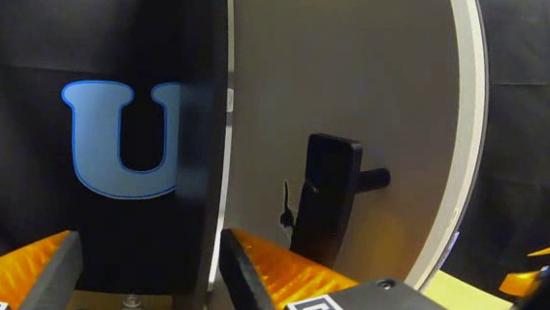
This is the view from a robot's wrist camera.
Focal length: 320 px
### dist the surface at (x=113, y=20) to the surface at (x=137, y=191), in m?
I'd say 0.425 meters.

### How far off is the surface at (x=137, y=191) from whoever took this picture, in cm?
Somewhere near 60.2 centimeters.

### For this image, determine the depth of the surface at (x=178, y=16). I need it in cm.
Maybe 57.6 centimeters.

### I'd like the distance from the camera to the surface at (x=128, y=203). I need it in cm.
Depth: 60.8 centimeters.

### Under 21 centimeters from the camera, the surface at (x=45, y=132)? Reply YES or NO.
NO

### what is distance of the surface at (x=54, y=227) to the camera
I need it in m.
Somewhere near 0.553 meters.

